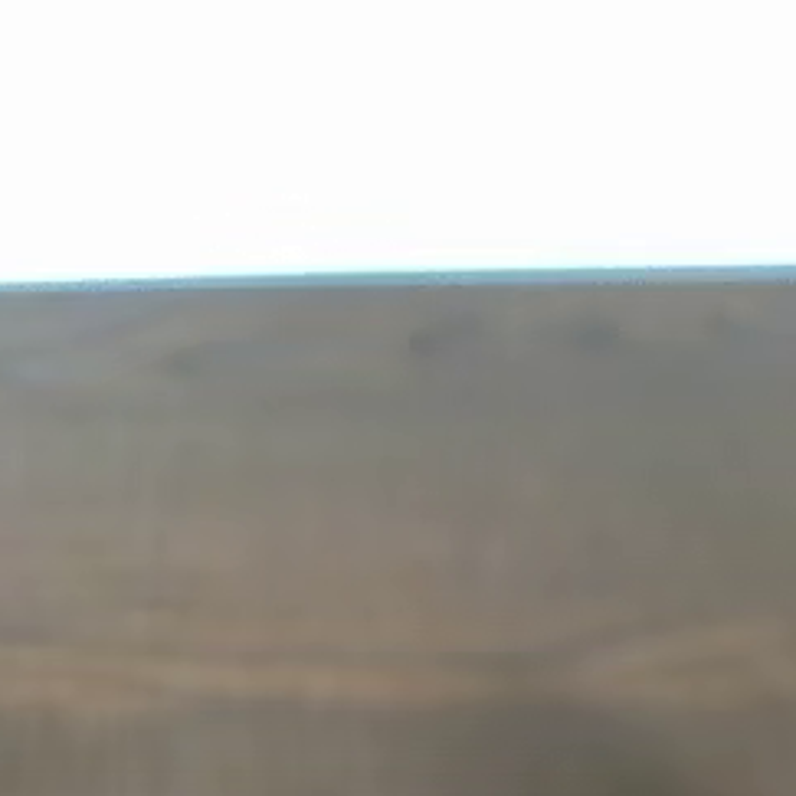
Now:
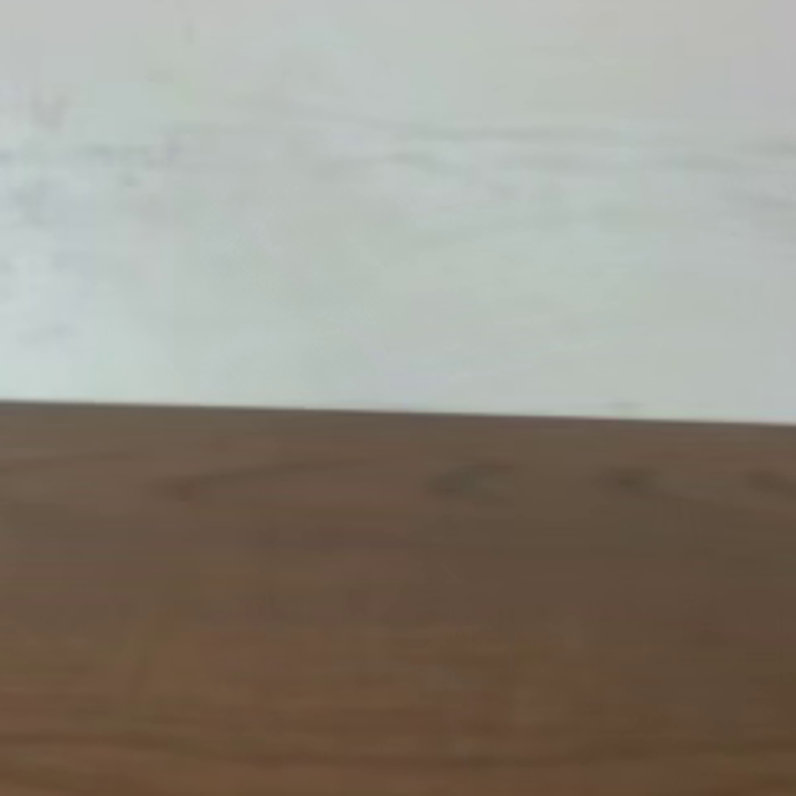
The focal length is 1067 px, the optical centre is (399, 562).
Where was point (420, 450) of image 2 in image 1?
[398, 311]
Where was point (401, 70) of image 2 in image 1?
out of view
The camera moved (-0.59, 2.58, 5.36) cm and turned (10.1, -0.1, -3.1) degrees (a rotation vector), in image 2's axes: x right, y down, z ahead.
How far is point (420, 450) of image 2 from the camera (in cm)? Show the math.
In image 1: (398, 311)
Lens distortion: small
Without the rotation = (398, 311) rotated by (-10.1, 0.1, 3.1) degrees = (408, 504)
Shift in y = 504 - 450 = 54 px
Pixels from centre = 504 - 562 = -58 px
Depth = (focal length * move down - pixels from centre * move ahead) / shift = (1067 * 2.58 - (-58) * 5.36) / 54 = (2752.86 - (-310.88)) / 54 = 3063.74 / 54 = 56.7 cm
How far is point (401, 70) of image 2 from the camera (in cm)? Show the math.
In image 1: out of view, so can't triangulate
Depth ≈ 51.2 cm
